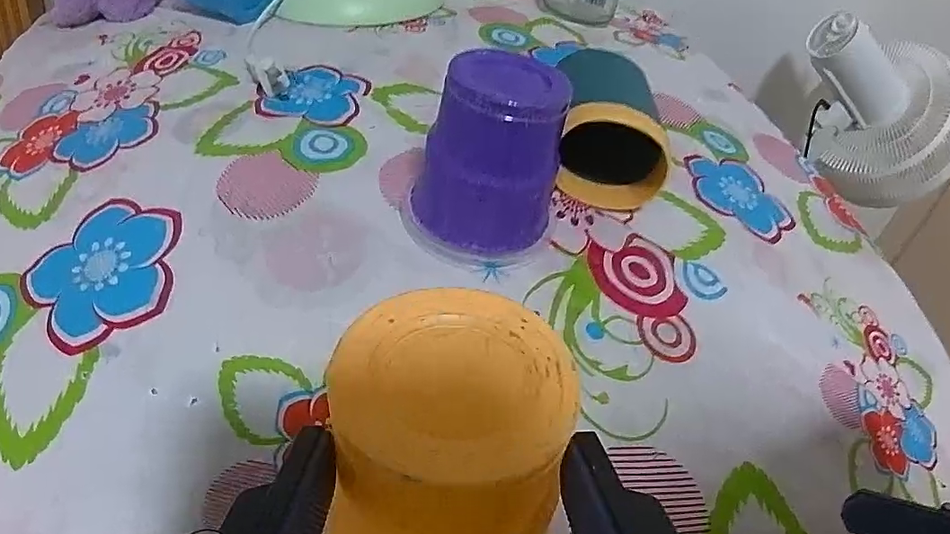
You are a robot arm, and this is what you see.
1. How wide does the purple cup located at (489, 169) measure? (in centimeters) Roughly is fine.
About 6cm.
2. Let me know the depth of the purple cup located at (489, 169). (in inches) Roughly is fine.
That's 9in.
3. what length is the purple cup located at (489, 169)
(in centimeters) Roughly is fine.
I make the purple cup located at (489, 169) about 9cm.
